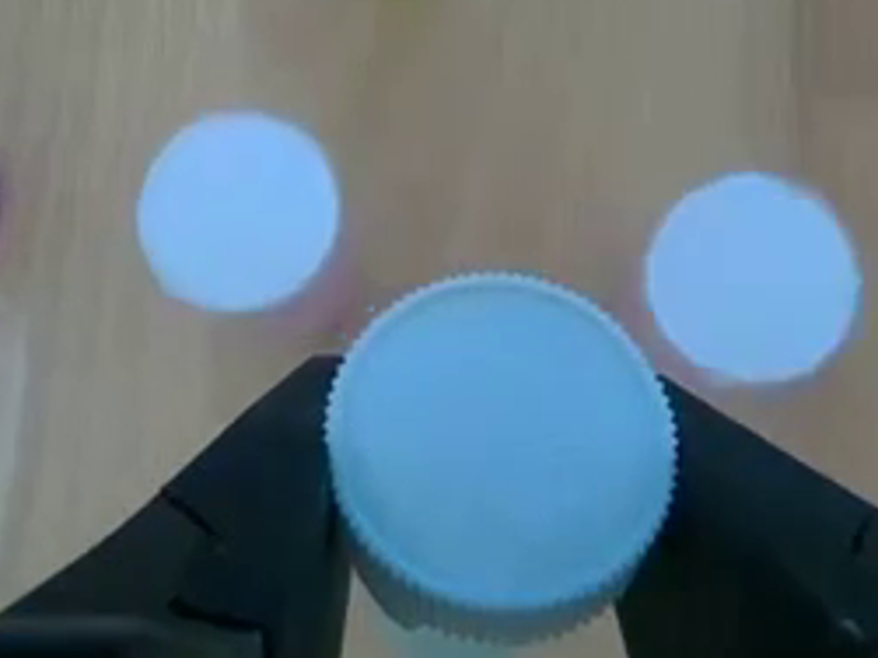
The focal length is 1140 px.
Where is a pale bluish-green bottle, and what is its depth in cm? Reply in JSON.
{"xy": [498, 453], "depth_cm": 8.6}
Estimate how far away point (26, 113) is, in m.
0.216
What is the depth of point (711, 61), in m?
0.211
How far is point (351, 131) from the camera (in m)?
0.212
